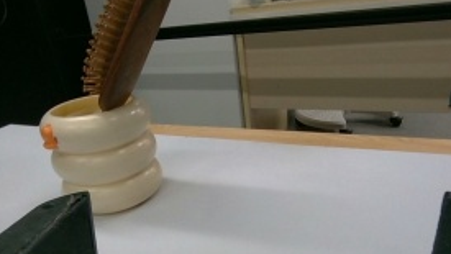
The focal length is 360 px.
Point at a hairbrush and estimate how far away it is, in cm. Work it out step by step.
Position in the image: (130, 20)
Edges: (95, 30), (148, 52)
Size in pixels = sqrt((148 - 95)^2 + (52 - 30)^2) = 57 px
Real size ≈ 4.5 cm
Depth = focal length * real size / size in pixels = 360 * 4.5 / 57 = 28.4 cm
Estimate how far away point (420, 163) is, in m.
0.368
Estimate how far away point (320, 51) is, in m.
1.364
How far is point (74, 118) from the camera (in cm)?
30.8
